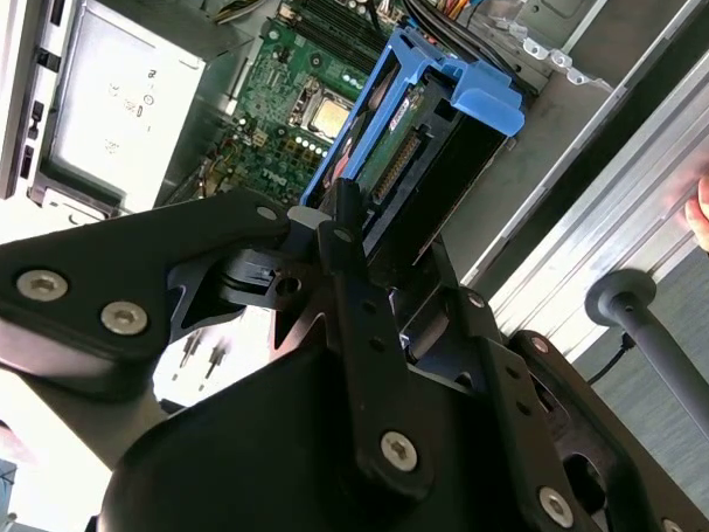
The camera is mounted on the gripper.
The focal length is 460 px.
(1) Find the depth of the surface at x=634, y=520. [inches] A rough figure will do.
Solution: 3 inches
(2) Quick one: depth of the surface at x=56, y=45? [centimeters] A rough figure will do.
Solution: 27 centimeters
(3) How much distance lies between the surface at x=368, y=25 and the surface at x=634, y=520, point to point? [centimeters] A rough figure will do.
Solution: 40 centimeters
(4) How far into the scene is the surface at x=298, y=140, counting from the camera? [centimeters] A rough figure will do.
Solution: 45 centimeters
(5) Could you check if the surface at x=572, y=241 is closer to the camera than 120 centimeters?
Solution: Yes
